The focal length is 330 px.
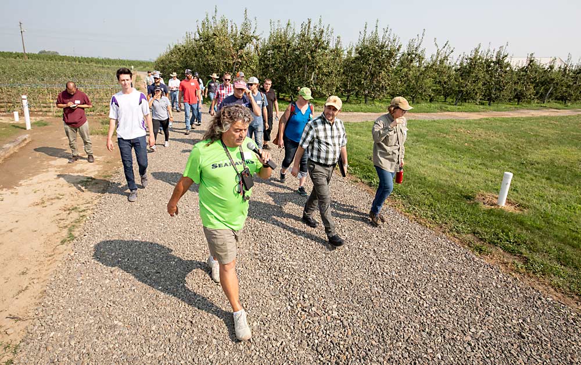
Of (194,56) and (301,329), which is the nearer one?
(301,329)

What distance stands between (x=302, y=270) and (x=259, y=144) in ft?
13.8

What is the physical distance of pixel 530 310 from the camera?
362 cm

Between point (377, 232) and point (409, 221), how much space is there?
0.82 m

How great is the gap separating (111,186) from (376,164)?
5.11m

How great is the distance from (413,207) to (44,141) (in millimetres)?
10514

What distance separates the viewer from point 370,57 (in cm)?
2320

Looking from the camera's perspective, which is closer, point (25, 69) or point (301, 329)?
point (301, 329)

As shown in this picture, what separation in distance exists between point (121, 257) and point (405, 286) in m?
3.49

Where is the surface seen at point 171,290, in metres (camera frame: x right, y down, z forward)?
(-1.29, 1.17, 3.57)

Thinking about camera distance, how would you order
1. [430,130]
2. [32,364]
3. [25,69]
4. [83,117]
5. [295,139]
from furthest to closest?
[25,69], [430,130], [83,117], [295,139], [32,364]

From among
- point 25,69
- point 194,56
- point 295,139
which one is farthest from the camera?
point 25,69

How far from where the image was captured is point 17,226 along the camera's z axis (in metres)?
4.83

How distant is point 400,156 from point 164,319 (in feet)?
13.0

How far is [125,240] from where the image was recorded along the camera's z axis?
4.50 m

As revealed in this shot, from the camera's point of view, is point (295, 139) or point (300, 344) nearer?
point (300, 344)

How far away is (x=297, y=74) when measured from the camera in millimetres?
20688

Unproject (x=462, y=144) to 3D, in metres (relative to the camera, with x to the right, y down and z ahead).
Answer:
(6.63, -1.47, 12.75)

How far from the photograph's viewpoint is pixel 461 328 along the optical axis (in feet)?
10.8

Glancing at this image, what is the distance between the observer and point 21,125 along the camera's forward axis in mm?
12094

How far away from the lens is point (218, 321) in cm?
319

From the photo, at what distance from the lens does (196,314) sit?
3.26 metres

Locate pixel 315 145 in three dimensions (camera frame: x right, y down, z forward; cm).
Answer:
(35, -52, 459)
